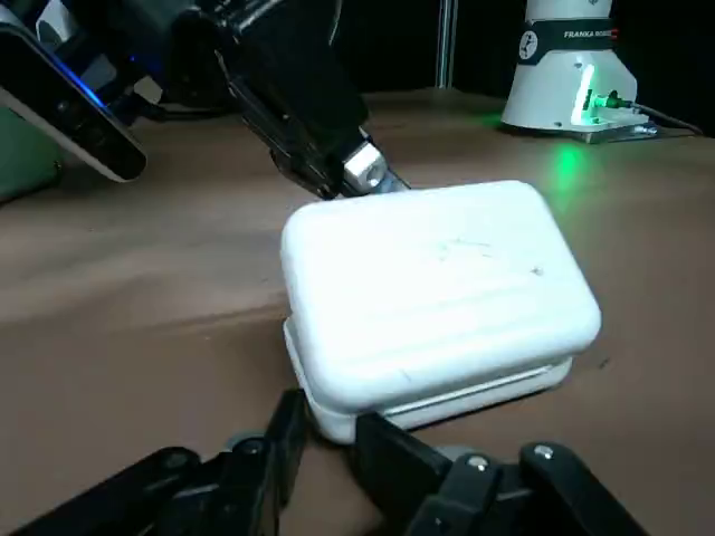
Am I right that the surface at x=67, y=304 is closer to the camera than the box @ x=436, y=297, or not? no
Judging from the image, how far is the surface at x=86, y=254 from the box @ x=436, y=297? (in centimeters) 26.6 cm
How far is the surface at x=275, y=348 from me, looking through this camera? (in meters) 0.206 m
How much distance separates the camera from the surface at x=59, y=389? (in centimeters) 18.4 cm
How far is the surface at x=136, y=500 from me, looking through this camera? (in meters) 0.090 m
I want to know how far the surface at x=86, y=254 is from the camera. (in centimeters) 30.2 cm
